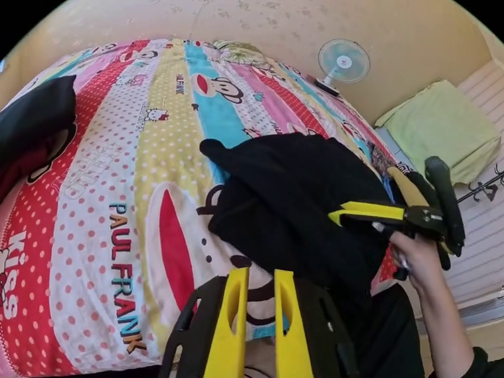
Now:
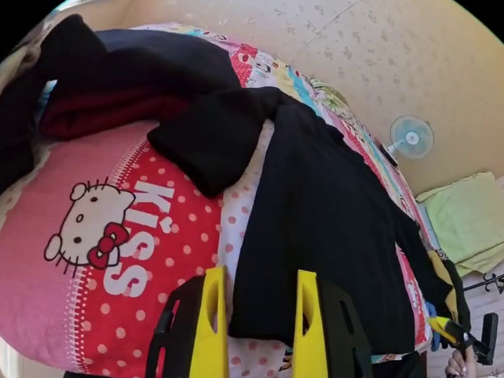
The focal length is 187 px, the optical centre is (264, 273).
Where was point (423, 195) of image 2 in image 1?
[382, 119]
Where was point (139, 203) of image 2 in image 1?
[11, 253]
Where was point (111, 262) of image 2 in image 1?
[4, 300]
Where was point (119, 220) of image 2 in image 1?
[3, 270]
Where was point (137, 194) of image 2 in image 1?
[9, 247]
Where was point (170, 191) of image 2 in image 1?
[24, 233]
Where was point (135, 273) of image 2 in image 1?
[13, 301]
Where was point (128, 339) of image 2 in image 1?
[21, 345]
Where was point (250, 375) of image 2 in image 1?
[104, 360]
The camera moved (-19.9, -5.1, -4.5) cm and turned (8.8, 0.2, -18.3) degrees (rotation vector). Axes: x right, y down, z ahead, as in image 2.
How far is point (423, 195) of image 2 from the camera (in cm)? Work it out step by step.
In image 1: (382, 119)
Lens distortion: too large to triangulate
Depth ≈ 182.3 cm
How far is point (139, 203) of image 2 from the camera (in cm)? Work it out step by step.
In image 1: (11, 253)
Lens distortion: too large to triangulate
Depth ≈ 15.2 cm
